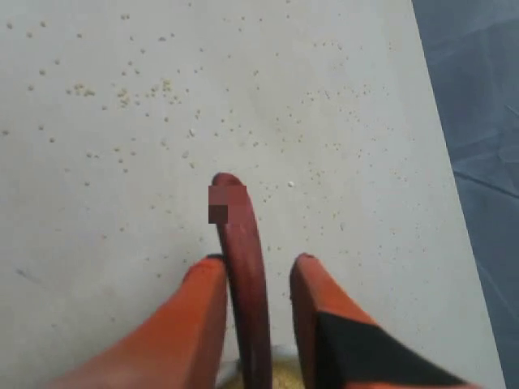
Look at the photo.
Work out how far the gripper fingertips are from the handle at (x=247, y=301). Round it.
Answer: 1 centimeter
